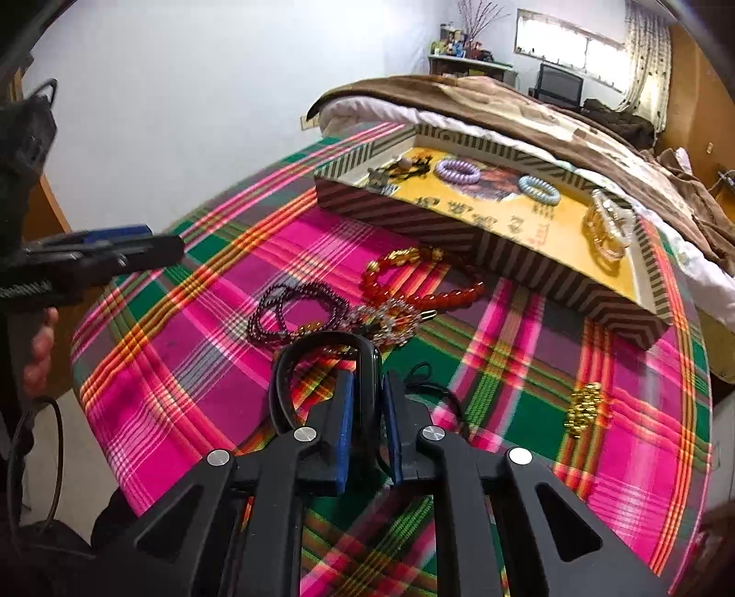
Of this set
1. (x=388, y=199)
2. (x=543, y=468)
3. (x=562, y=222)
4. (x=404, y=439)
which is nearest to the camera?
(x=543, y=468)

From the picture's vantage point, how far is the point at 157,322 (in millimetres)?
174

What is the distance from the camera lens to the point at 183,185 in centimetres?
102.5

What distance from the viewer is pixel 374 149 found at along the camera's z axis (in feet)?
0.94

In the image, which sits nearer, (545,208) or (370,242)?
(370,242)

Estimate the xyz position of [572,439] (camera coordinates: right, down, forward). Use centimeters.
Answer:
(11.5, 7.3, 11.4)

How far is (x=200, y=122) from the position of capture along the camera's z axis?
0.91 metres

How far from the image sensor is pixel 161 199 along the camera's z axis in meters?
0.97

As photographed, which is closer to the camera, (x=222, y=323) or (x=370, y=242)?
(x=222, y=323)

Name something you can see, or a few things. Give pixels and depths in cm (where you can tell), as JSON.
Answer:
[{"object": "clear-gold bracelet", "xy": [607, 230]}, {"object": "red bead bracelet", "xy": [414, 285]}, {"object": "dark necklace", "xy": [404, 168]}, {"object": "black bangle", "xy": [322, 363]}, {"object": "yellow-lined striped box lid", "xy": [501, 248], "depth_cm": 17.4}, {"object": "purple bracelet", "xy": [457, 170]}]

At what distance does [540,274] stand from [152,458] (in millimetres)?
274

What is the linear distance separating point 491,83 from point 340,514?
6.857ft

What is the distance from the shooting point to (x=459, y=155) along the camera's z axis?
337 millimetres

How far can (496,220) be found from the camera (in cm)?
23.0

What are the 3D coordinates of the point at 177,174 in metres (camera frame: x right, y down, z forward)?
(-0.857, -0.610, 0.968)

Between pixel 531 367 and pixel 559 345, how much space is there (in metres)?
0.03

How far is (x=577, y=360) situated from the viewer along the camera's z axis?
144 millimetres

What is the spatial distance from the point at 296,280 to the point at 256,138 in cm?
141.9
